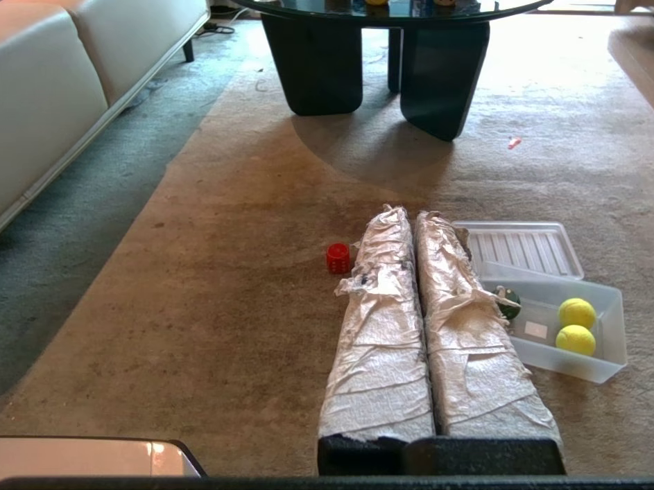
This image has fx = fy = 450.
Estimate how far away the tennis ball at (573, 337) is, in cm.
75.8
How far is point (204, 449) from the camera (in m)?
0.713
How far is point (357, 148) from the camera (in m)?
1.333
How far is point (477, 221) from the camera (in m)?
1.093
